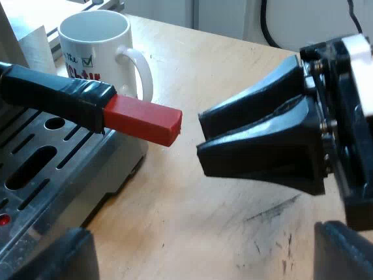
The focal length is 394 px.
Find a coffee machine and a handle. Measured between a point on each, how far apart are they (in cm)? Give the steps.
Coffee machine: pixel (122, 156), depth ≈ 38.0 cm
Handle: pixel (54, 90), depth ≈ 24.5 cm
Gap in the image plane ≈ 4.1 cm
Depth gap = 38.0 - 24.5 = 13.5 cm
Total distance = √(gap in the image plane² + depth gap²) = √(4.1² + 13.5²) = 14.1 cm
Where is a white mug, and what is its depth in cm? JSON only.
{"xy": [96, 45], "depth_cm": 42.4}
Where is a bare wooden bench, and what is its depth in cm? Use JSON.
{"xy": [210, 222], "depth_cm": 37.6}
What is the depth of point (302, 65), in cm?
24.2
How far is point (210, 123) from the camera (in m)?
0.263
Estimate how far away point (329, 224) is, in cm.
11.2
